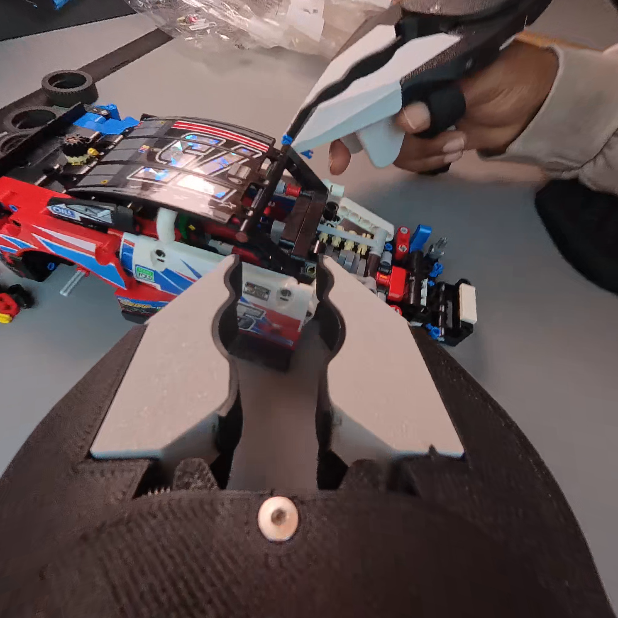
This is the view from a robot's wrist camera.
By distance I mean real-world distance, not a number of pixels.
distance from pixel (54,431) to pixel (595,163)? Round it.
36 cm
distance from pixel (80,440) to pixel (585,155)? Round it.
34 cm
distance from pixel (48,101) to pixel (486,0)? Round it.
34 cm
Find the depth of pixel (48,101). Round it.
27 cm
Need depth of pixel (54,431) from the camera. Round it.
6 cm
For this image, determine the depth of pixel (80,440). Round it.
6 cm
